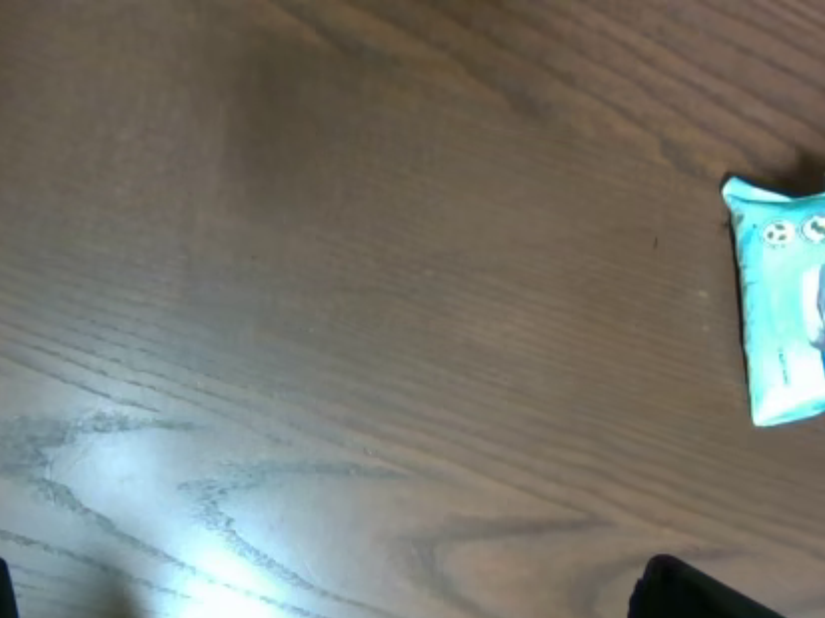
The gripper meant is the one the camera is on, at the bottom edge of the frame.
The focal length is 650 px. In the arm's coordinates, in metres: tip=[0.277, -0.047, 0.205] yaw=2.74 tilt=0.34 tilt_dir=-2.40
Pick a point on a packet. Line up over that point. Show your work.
Packet: at (816, 369)
Going straight down, the gripper lands at: (253, 366)
Offset right in the picture ~ 0.284 m
Offset up in the picture ~ -0.001 m
Picture right, in the arm's axes = (cos(yaw), sin(yaw)) = (cos(2.74), sin(2.74)) = (-0.920, 0.391)
Picture up, in the arm's axes = (-sin(yaw), cos(yaw)) = (-0.391, -0.920)
Move = offset right * picture right + offset up * picture up = 0.284 * (-0.920, 0.391) + (-0.001) * (-0.391, -0.920) = (-0.261, 0.112) m
New position = tip + move = (0.277, -0.047) + (-0.261, 0.112) = (0.016, 0.065) m
Length of the move = sqrt((-0.261)**2 + 0.112**2) = 0.284 m
Lined up before the move (within 0.02 m)? 0.284 >= 0.02, so no
